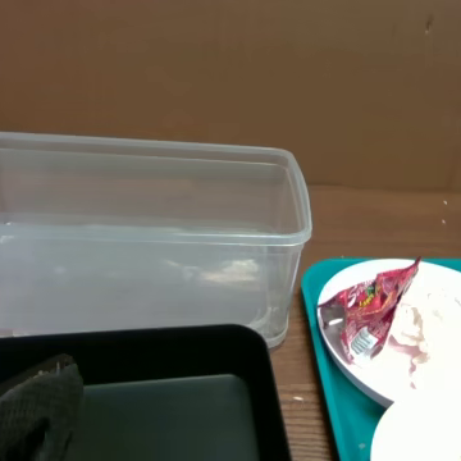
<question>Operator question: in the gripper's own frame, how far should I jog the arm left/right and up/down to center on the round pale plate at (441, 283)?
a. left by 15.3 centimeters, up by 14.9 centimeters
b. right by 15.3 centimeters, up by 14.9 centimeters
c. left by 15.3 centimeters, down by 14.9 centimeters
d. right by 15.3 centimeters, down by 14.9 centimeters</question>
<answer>d</answer>
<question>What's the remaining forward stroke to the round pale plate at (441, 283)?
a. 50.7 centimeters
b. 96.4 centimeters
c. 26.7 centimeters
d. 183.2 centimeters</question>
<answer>c</answer>
